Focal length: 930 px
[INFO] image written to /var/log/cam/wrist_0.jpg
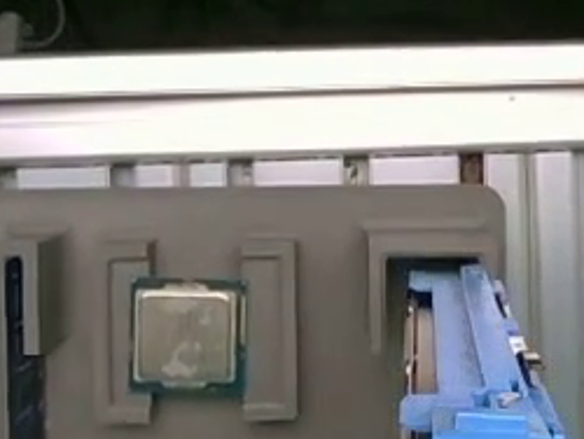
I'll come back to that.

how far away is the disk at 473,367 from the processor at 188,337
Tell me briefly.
Somewhere around 15.2 cm.
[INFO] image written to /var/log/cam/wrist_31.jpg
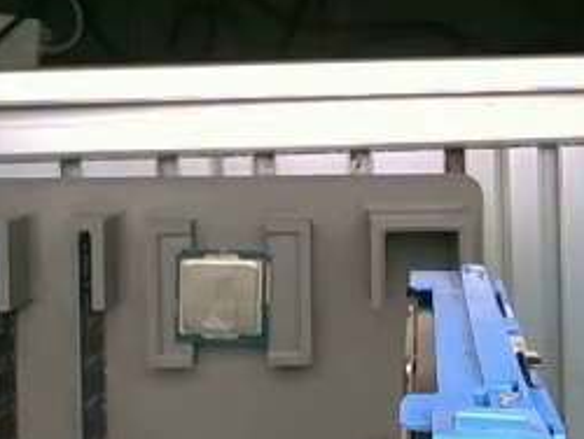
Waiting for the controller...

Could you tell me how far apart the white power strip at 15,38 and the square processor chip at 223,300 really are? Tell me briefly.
~95.9 cm
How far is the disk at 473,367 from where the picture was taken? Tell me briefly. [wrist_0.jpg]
Close to 17.5 cm.
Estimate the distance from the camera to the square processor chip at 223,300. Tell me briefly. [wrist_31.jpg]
36.7 cm or so.
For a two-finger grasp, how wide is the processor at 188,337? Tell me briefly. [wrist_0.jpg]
Somewhere near 3.6 cm.
